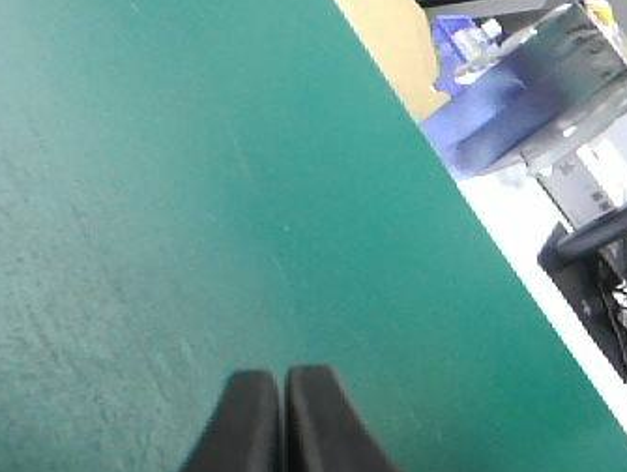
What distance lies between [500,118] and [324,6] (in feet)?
2.720

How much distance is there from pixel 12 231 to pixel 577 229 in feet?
6.447

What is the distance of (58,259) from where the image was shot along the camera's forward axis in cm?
40.2

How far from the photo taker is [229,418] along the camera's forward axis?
10.2cm

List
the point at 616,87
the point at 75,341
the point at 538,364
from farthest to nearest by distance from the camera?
the point at 616,87, the point at 538,364, the point at 75,341

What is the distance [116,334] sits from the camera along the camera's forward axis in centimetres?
40.5

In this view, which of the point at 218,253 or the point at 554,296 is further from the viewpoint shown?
the point at 554,296

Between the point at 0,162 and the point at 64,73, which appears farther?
the point at 64,73

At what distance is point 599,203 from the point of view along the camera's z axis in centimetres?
221.1

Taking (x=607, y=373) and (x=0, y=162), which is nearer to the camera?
(x=0, y=162)

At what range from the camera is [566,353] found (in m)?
0.860

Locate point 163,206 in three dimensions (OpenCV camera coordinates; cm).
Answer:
(-8.0, -1.5, 48.8)

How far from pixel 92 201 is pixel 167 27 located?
0.207 m

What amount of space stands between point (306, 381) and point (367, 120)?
0.697m

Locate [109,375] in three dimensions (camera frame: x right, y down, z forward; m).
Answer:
(-0.086, 0.058, 0.388)

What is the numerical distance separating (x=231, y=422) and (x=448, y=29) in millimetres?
2308

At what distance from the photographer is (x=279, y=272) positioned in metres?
0.544

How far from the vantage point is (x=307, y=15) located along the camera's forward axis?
32.90 inches

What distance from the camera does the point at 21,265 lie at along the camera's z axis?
383 millimetres

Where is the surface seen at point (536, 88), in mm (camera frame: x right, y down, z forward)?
(384, -255, 1611)

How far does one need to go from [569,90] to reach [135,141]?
122.7 centimetres

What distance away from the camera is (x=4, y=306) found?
364 millimetres

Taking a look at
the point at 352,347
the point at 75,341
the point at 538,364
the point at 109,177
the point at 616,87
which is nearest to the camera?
the point at 75,341
